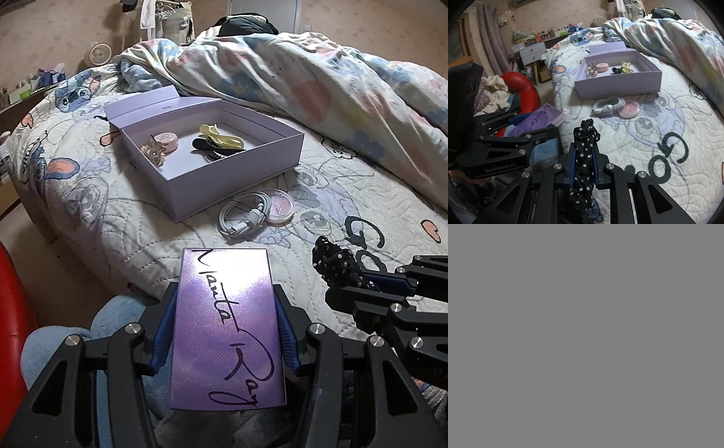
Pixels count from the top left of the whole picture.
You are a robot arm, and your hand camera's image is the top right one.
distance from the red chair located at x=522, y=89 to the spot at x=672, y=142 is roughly thirty-eight inches
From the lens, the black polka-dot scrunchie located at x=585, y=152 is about four inches away.
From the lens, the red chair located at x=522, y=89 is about thirty inches away.
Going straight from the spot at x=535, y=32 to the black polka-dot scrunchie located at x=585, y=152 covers eighty-four inches.
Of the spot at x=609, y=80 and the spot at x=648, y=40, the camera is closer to the spot at x=609, y=80.
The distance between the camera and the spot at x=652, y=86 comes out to nine inches.
